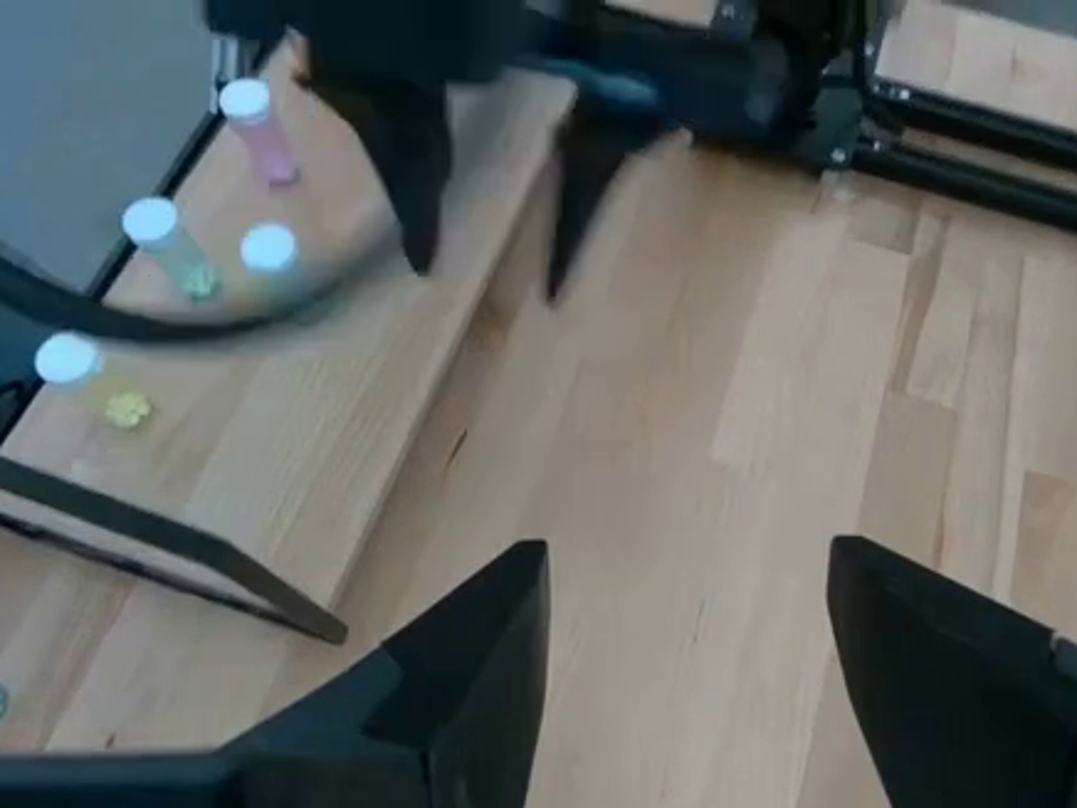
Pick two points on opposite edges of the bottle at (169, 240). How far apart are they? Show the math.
True size ≈ 6.4 cm
Edge pixels: (132, 203), (216, 287)
Apparent size = √((216 − 132)² + (287 − 203)²) = 119 px
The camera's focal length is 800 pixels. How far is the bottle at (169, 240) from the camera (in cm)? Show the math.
Distance from the camera = focal length × true size / apparent size = 800 × 6.4 / 119 = 43.0 cm
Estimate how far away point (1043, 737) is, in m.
0.07
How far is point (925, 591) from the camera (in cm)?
8.9
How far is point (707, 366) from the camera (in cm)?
51.0
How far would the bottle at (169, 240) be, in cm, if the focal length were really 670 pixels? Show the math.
Distance from the camera = focal length × true size / apparent size = 670 × 6.4 / 119 = 36.0 cm
